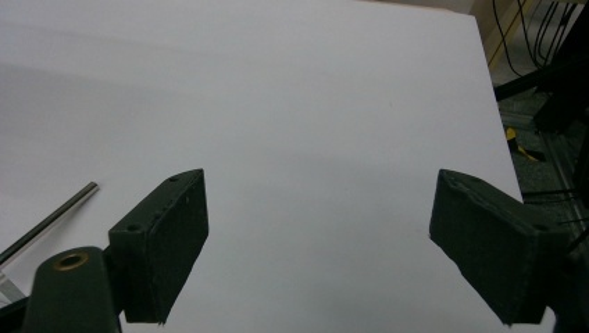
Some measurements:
Let me know the depth of the surface at (498,125).
(A) 10.7 cm (B) 22.2 cm
(B)
distance from camera to the metal rod at (47,221)?
(A) 66.0 cm (B) 15.8 cm (C) 32.3 cm (D) 134.9 cm
(B)
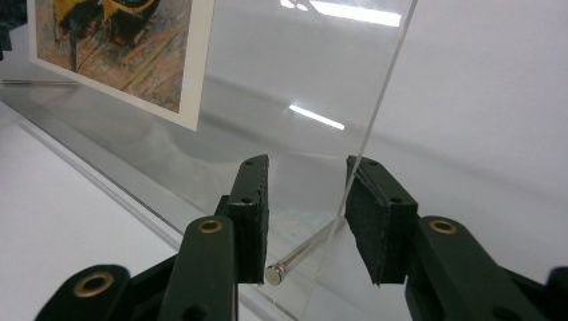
Let me know the depth of the surface at (553,282).
(A) 12.3 cm (B) 5.7 cm
(B)
distance from camera to the surface at (472,78)?
(A) 11.1 cm (B) 15.6 cm (C) 21.9 cm (D) 30.8 cm
(C)
